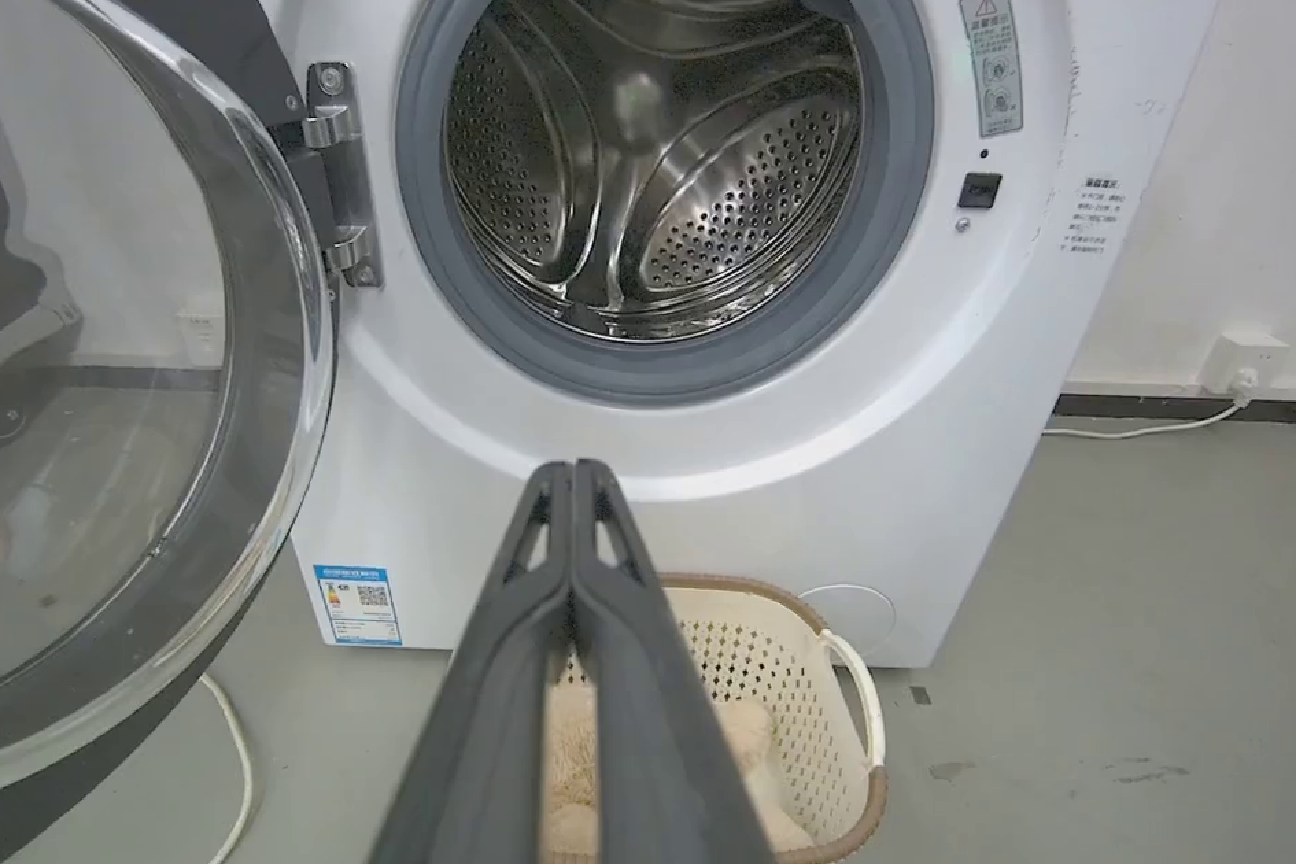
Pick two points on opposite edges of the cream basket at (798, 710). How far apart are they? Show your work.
True size ≈ 22.3 cm
Edges: (745, 580), (856, 848)
Apparent size = sqrt((856 - 745)^2 + (848 - 580)^2) = 290 px
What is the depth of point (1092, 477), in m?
0.96
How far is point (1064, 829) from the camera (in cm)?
55.4
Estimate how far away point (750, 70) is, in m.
0.69
